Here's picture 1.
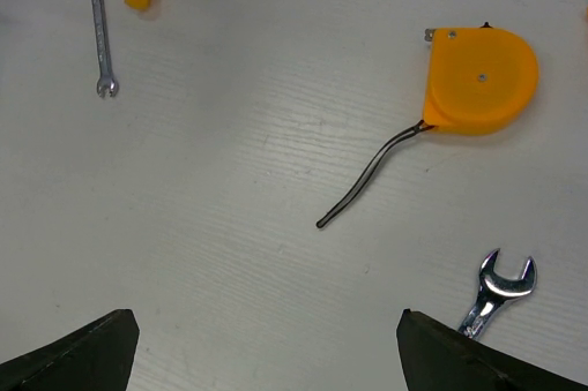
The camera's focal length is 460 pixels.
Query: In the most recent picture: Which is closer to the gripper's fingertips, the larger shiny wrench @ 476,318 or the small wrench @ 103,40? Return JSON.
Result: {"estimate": "larger shiny wrench"}
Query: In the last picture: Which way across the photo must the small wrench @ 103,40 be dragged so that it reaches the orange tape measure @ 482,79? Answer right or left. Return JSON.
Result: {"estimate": "right"}
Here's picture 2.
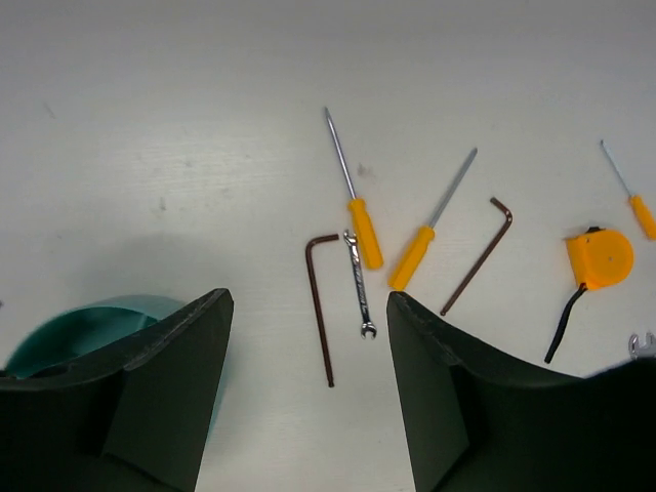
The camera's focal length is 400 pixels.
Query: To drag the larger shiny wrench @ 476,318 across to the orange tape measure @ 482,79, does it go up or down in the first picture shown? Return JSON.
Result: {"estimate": "up"}
